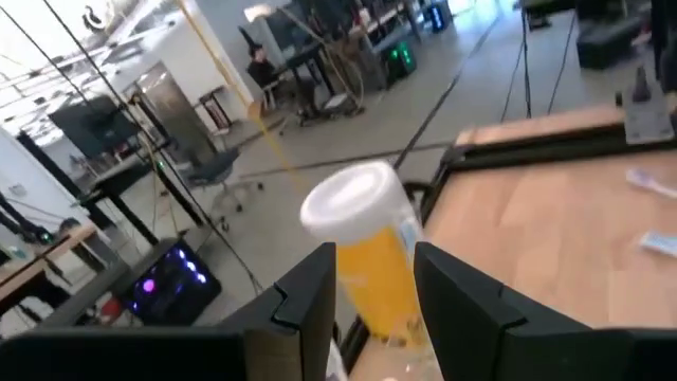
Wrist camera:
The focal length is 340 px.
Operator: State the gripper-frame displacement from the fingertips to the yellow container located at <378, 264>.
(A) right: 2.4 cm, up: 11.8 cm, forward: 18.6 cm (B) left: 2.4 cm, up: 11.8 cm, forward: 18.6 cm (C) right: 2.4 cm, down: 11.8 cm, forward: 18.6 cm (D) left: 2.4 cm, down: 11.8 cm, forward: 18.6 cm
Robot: (C) right: 2.4 cm, down: 11.8 cm, forward: 18.6 cm
